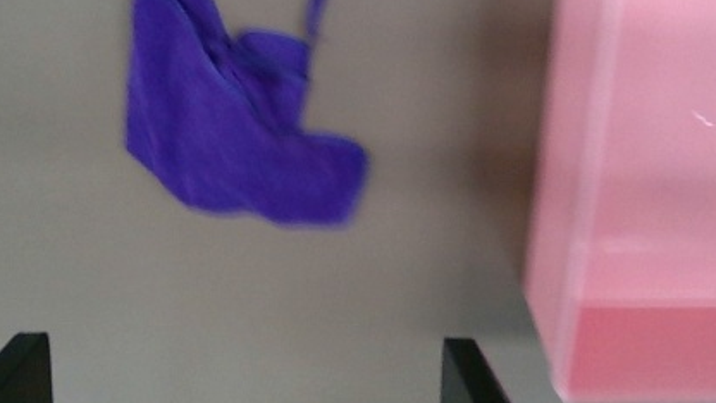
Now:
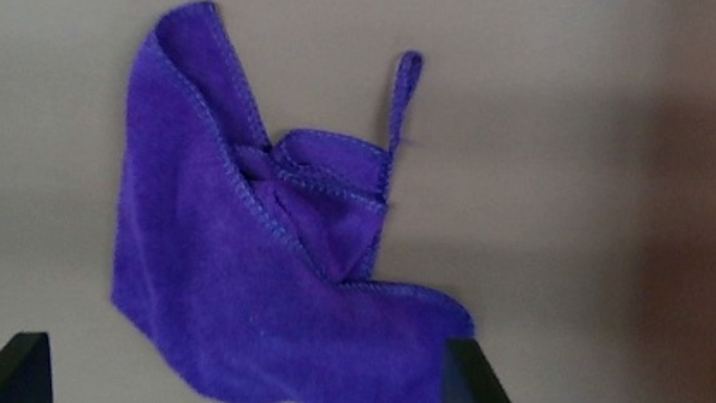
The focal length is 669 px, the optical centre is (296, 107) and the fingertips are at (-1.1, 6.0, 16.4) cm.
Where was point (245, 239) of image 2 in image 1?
[215, 102]
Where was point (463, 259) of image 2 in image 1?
[359, 115]
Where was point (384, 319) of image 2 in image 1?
[308, 155]
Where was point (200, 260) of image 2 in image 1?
[185, 117]
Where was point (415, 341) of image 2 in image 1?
[329, 169]
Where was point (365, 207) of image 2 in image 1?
[293, 81]
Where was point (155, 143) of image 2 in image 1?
[152, 41]
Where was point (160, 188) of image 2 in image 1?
[156, 70]
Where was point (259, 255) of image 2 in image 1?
[224, 112]
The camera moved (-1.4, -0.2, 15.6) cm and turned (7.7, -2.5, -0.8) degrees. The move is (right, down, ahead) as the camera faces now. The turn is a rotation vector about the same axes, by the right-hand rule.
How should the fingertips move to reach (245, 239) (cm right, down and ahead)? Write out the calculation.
In image 1: (215, 102)
Lens distortion: small
Corrected for the turn = (215, 102) rotated by (-7.7, 2.5, 0.8) degrees = (243, 191)
Shift in y = 191 − 239 = -48 px
Pixels from centre = 191 − 107 = 84 px
Depth = (focal length × move down − pixels from centre × move ahead) / shift = (669 × (-0.2) − 84 × 15.6) / (-48) = (-133.8 − 1310.4) / (-48) = -1444.2 / (-48) = 30.1 cm
Right of the camera = (x − centre x) × depth / focal length = (245 − 296) × 30.1 / 669 = -2.3 cm
Down from the camera = (y − centre y) × depth / focal length = (239 − 107) × 30.1 / 669 = 5.9 cm
From the fingertips = (right, down, depth) − fingertips = (-2.3, 5.9, 30.1) − (-1.1, 6.0, 16.4) = (-1.2, -0.1, 13.7) cm
Would closing now pinch that exact spot? no
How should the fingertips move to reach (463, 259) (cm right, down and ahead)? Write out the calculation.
In image 1: (359, 115)
Lens distortion: small
Corrected for the turn = (359, 115) rotated by (-7.7, 2.5, 0.8) degrees = (389, 207)
Shift in x = 389 − 463 = -74 px
Pixels from centre = 389 − 296 = 93 px
Depth = (focal length × move right − pixels from centre × move ahead) / shift = (669 × (-1.4) − 93 × 15.6) / (-74) = (-936.6 − 1450.8) / (-74) = -2387.4 / (-74) = 32.3 cm
Right of the camera = (x − centre x) × depth / focal length = (463 − 296) × 32.3 / 669 = 8.1 cm
Down from the camera = (y − centre y) × depth / focal length = (259 − 107) × 32.3 / 669 = 7.3 cm
From the fingertips = (right, down, depth) − fingertips = (8.1, 7.3, 32.3) − (-1.1, 6.0, 16.4) = (9.2, 1.3, 15.9) cm
Would closing now pinch that exact spot? no
